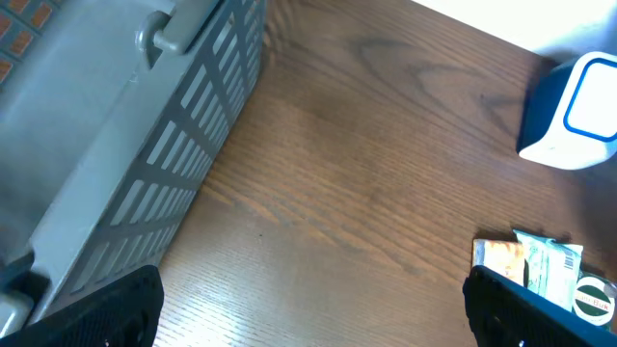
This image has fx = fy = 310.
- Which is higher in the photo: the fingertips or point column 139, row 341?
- The fingertips.
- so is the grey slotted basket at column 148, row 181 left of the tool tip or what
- Yes.
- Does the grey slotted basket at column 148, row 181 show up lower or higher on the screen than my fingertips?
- Higher.
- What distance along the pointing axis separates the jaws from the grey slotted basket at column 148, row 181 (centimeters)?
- 9 centimeters.
